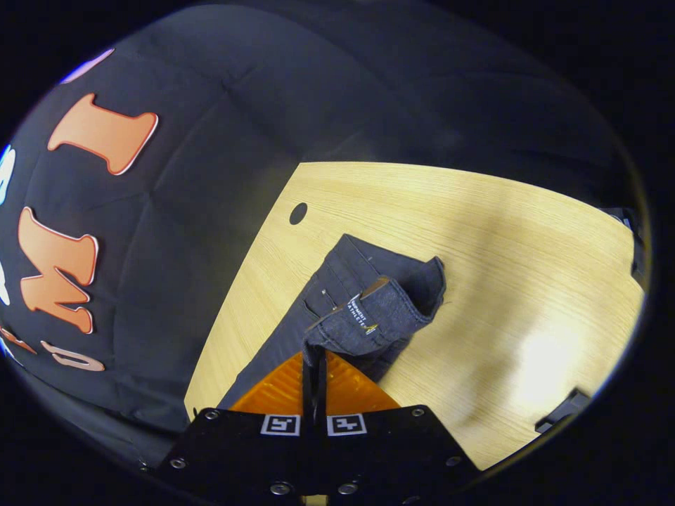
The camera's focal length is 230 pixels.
Is the spot at (x=252, y=100) more in the foreground than the spot at (x=414, y=126)? Write 1 for yes and 0 for no.
1
The spot at (x=180, y=383) vs the spot at (x=328, y=400): is the first one farther from the camera? Write 1 for yes and 0 for no.
1
Depth to the spot at (x=209, y=250), please.
The range from the camera to the spot at (x=209, y=250) is 512 millimeters.
Please tell me the depth of the spot at (x=468, y=297) as seen from the camera.
The camera is separated from the spot at (x=468, y=297) by 195 millimeters.
The spot at (x=180, y=383) and the spot at (x=252, y=100): distance?
The distance from the spot at (x=180, y=383) to the spot at (x=252, y=100) is 1102 millimeters.
